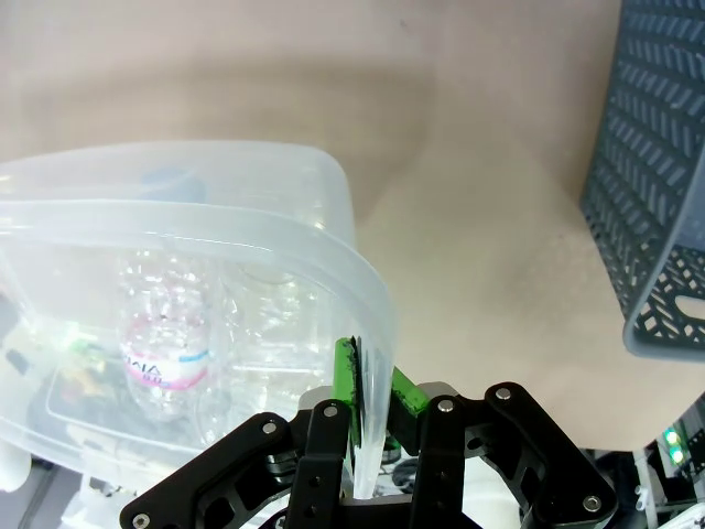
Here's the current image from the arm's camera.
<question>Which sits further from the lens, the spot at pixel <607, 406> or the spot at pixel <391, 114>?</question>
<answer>The spot at pixel <607, 406> is further away.</answer>
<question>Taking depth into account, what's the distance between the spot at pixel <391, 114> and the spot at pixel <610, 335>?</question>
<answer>Roughly 282mm in a straight line.</answer>
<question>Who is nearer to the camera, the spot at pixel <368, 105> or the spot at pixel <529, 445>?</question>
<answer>The spot at pixel <529, 445> is nearer the lens.</answer>
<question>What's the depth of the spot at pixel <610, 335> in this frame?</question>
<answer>About 320mm.</answer>
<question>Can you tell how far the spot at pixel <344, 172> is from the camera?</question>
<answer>The spot at pixel <344, 172> sits about 269mm away.</answer>
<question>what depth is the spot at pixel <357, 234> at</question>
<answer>Somewhere near 302mm.</answer>
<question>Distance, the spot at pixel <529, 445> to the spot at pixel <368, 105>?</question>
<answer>Close to 218mm.</answer>
